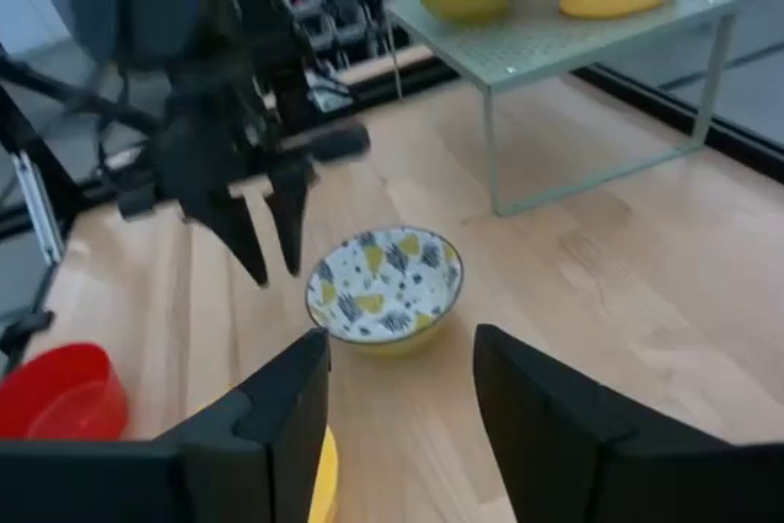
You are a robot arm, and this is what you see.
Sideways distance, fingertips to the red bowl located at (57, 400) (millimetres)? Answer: left by 277 mm
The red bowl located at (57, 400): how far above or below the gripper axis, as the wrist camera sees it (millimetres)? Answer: down by 207 mm
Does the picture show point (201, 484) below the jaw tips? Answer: yes
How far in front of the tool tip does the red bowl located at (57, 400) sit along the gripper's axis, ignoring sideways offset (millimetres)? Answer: around 254 mm
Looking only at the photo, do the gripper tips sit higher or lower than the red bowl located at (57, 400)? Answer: higher
